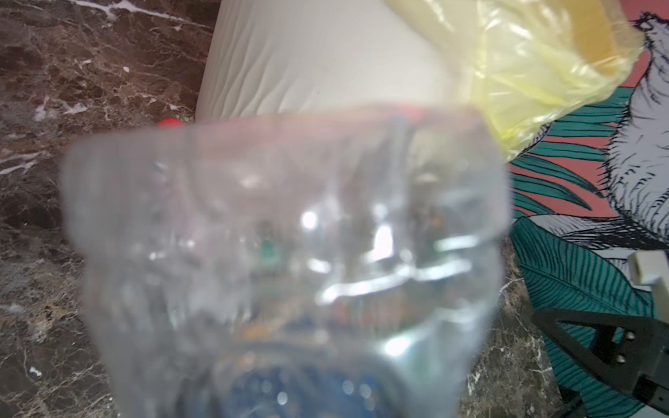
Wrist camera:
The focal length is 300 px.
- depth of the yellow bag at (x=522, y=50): 15.0 centimetres
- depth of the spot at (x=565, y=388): 68.5 centimetres
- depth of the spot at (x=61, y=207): 24.2 centimetres
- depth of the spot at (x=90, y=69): 29.1 centimetres
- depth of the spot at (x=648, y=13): 62.8 centimetres
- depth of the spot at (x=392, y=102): 17.3 centimetres
